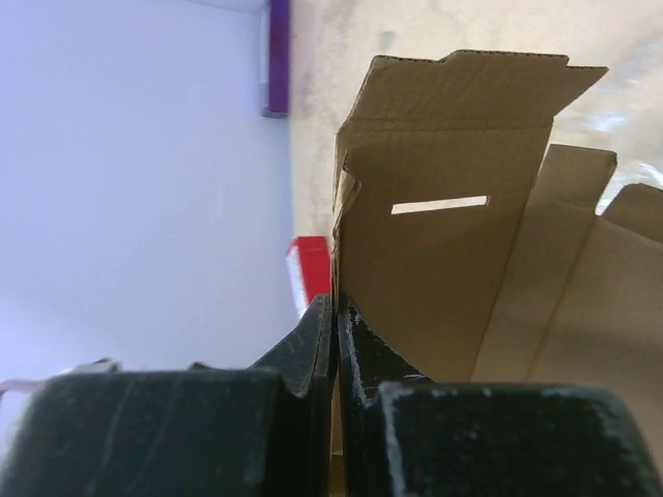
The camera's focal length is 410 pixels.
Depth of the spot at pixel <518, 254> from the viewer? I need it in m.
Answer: 0.170m.
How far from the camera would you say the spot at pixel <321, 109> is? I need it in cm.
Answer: 54.1cm.
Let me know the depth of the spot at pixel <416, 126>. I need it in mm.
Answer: 121mm.
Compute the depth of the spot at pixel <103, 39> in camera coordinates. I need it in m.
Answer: 0.635m.
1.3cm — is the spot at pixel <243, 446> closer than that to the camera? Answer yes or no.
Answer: No.
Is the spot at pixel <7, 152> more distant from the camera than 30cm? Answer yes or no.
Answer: Yes.
